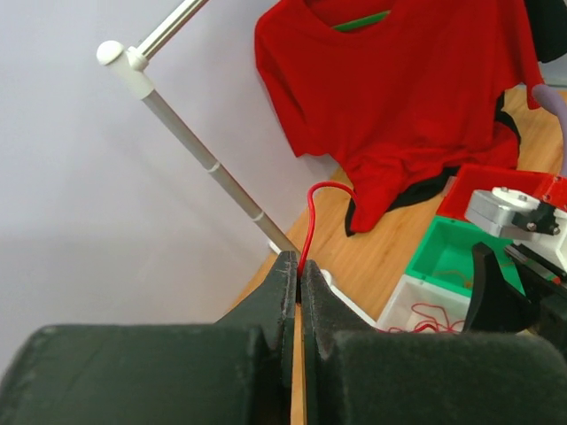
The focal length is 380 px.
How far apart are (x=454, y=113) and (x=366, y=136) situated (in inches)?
7.28

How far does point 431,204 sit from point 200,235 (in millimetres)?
470

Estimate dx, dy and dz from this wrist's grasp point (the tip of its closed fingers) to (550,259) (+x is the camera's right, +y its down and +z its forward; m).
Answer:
(0.184, 0.014, 0.112)

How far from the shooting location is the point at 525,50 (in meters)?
0.587

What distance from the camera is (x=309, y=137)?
2.716ft

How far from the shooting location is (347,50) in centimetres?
67.1

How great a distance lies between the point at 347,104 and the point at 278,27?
20.6 cm

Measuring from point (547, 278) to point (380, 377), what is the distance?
0.935 feet

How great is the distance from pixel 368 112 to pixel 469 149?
0.213 metres

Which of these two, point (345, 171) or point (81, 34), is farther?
point (345, 171)

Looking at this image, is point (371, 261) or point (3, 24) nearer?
point (3, 24)

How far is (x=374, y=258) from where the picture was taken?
2.478ft

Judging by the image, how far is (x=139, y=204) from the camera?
0.688 metres

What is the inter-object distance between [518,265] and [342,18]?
51.1 centimetres

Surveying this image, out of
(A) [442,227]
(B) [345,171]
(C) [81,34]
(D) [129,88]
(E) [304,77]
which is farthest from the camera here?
(B) [345,171]

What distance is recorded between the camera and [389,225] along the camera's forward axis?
78.4cm

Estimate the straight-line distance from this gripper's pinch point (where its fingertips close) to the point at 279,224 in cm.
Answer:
75.8

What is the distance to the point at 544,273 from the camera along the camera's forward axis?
0.849ft

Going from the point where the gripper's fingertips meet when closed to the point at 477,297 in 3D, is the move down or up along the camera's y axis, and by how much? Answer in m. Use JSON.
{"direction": "down", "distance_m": 0.054}

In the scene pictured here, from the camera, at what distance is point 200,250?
79.4 cm

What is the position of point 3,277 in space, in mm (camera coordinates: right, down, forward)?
(-424, 99, 592)

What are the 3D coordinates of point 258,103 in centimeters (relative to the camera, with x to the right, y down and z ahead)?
(-5.0, -22.0, 77.4)

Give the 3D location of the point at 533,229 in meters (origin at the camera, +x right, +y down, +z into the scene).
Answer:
(0.167, 0.011, 0.246)

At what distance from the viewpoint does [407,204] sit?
78.8 cm

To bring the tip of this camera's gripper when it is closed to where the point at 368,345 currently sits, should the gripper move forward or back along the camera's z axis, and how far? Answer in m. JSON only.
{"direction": "back", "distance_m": 0.116}

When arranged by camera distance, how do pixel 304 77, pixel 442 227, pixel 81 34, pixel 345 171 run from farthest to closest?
1. pixel 345 171
2. pixel 304 77
3. pixel 442 227
4. pixel 81 34

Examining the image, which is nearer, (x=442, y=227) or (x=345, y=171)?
(x=442, y=227)
